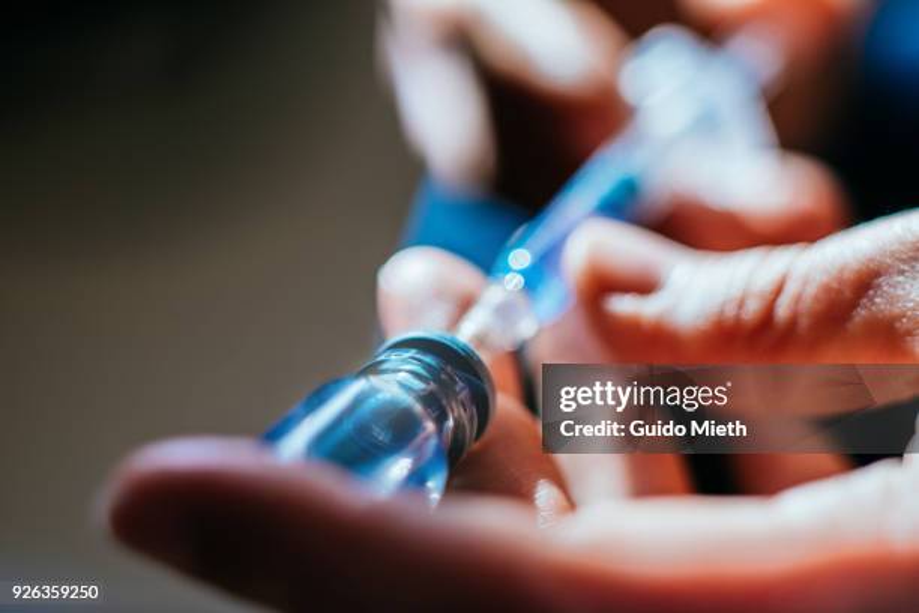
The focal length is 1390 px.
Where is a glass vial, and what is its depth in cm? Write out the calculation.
Pixel: (397, 415)
Edges: (277, 454), (490, 385)
Size in pixels = √((490 - 277)² + (454 - 385)²) = 224 px
Actual size ≈ 2.7 cm
Distance = focal length × actual size / size in pixels = 1390 × 2.7 / 224 = 16.8 cm
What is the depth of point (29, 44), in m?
0.222
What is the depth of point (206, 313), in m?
0.214
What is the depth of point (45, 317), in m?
0.210
